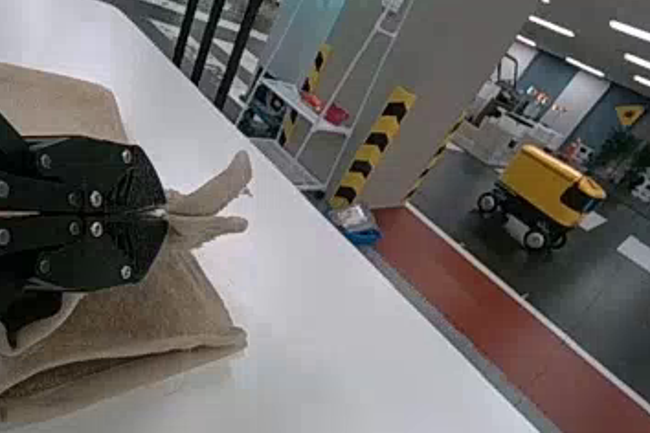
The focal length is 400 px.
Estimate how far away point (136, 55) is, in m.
0.72
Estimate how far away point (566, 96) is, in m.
8.06
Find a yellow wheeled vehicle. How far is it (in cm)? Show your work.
Position in the image: (544, 193)
Opposite edges: (506, 169), (573, 226)
Size in the image = √((573 - 506)² + (226 - 169)²) = 88 px
Real size ≈ 73.3 cm
Depth = focal length × real size / size in the image = 400 × 73.3 / 88 = 333.2 cm
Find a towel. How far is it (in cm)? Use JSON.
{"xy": [127, 336], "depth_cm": 23.5}
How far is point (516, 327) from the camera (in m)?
2.28
